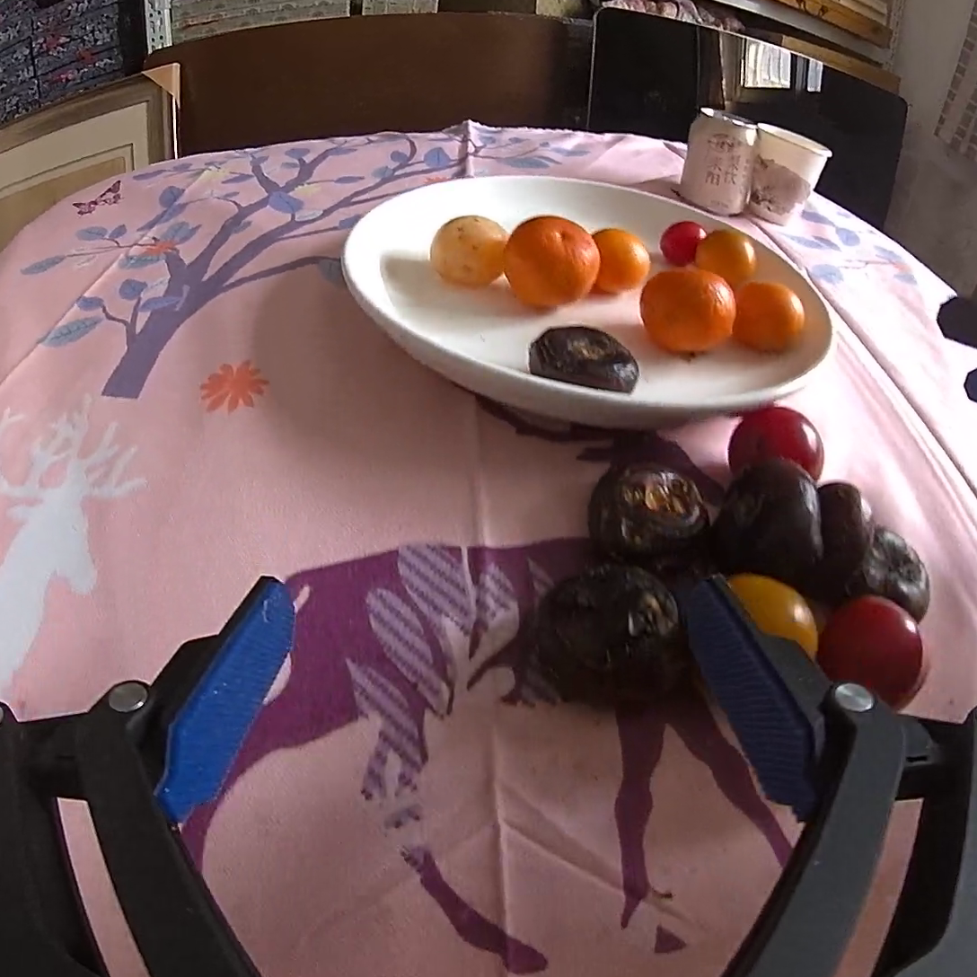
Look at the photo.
If I push the pink cloth seen at x=161, y=408 from its right side, will it move away from the centre or toward the centre of the photo? away from the centre
If the two objects were actually the same size, which would look bigger in the image, the dark chestnut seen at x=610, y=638 or the large orange mandarin seen at x=550, y=261? the dark chestnut
